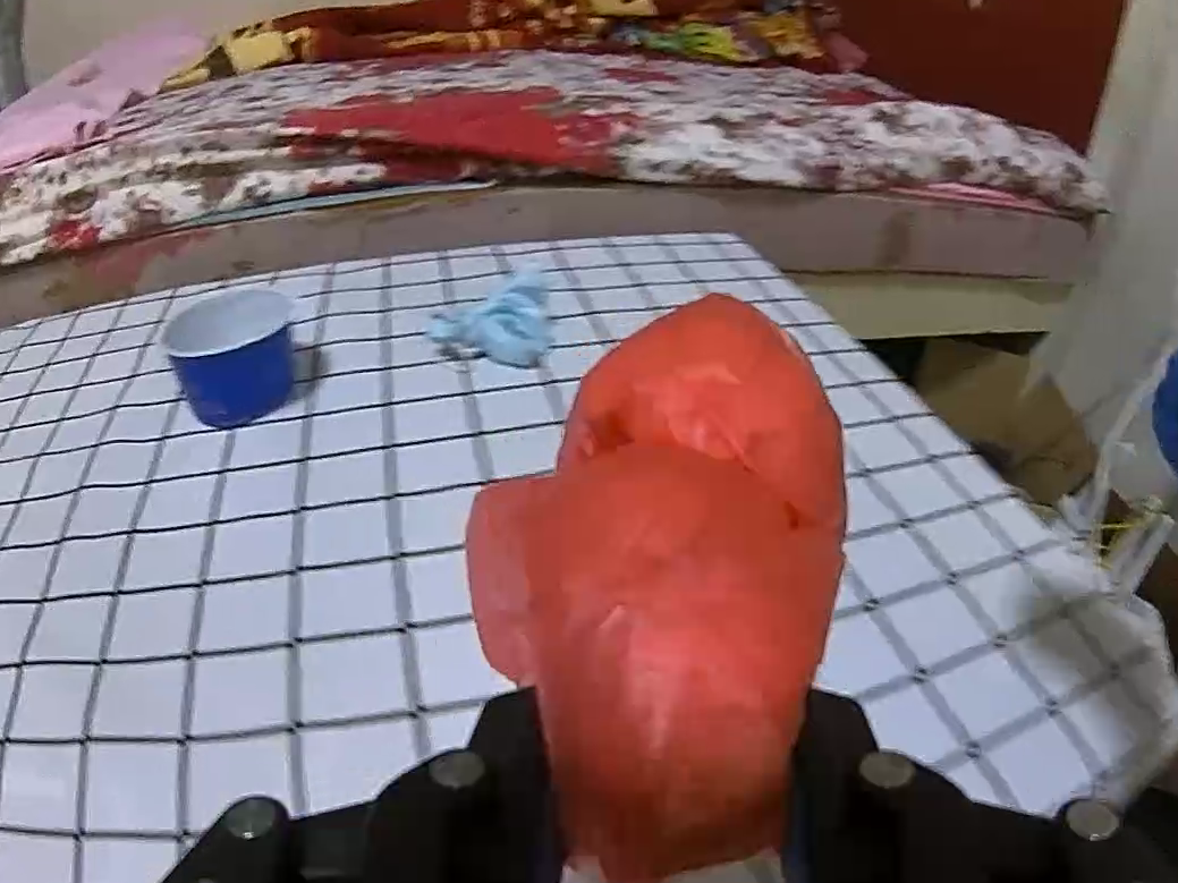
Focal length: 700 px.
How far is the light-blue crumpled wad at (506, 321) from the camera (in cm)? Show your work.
Real span ≈ 7.3 cm
Edges: (428, 330), (549, 317)
Apparent span = √((549 − 428)² + (330 − 317)²) = 122 px
Depth = focal length × real span ÷ apparent span = 700 × 7.3 ÷ 122 = 41.9 cm
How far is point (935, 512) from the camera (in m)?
0.325
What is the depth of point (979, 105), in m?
1.051
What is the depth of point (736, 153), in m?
0.642
